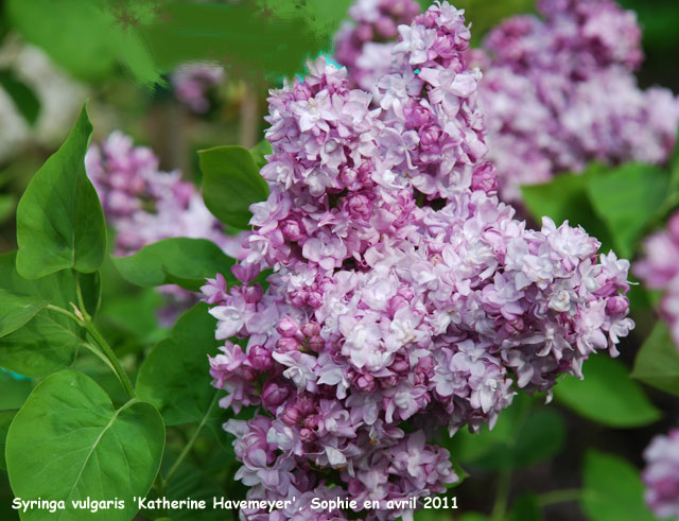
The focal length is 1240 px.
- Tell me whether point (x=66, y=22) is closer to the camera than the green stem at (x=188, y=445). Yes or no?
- No.
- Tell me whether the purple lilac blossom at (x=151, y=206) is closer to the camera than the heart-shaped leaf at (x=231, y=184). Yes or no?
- No.
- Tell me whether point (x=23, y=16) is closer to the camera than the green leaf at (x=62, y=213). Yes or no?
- No.
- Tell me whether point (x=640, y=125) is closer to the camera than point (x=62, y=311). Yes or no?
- No.
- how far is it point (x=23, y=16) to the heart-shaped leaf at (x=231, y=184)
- 467mm.
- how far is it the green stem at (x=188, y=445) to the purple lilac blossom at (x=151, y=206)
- 319mm.
